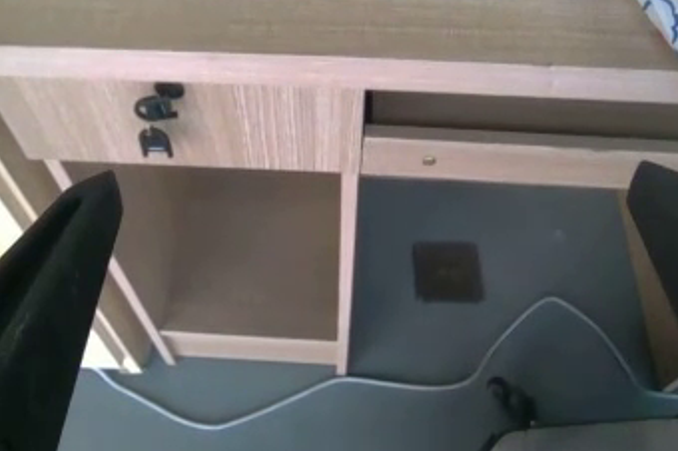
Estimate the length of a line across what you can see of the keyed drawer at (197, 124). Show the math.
True span ≈ 27.7 cm
Opposite edges: (3, 116), (357, 131)
Apparent span = √((357 - 3)² + (131 - 116)²) = 354 px
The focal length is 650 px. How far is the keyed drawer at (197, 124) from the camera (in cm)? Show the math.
Depth = focal length × true span / apparent span = 650 × 27.7 / 354 = 50.9 cm
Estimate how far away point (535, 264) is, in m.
1.115
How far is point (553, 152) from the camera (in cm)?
51.2
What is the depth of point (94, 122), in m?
0.508
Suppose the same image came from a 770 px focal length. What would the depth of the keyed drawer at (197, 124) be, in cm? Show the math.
Depth = focal length × true span / apparent span = 770 × 27.7 / 354 = 60.3 cm
